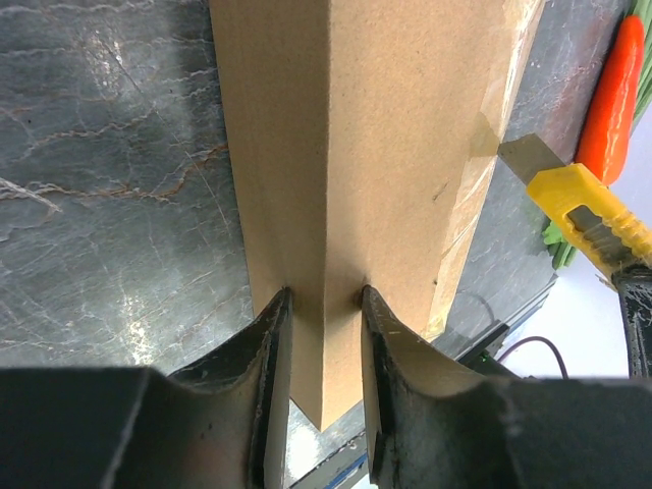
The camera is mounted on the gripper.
To back off from the carrot at 609,117, should the gripper head left or right in the camera's view?
Options: right | left
=> left
After turning this image 90 degrees to the right, is the yellow utility knife at 596,223 in the top or bottom half?
Options: top | bottom
=> bottom
Gust hitting the yellow utility knife at 596,223 on its centre-facing side: would it move right or left in the photo?
Options: right | left
=> right
If a function returns true when its first argument is nearer the camera, does `check(the carrot at 609,117, the yellow utility knife at 596,223)` return true?
Options: no | yes
=> no
Starting a slow downward pan at the top of the picture, which would a viewer see before the other: the yellow utility knife at 596,223 or the carrot at 609,117?
Options: the carrot | the yellow utility knife
=> the carrot
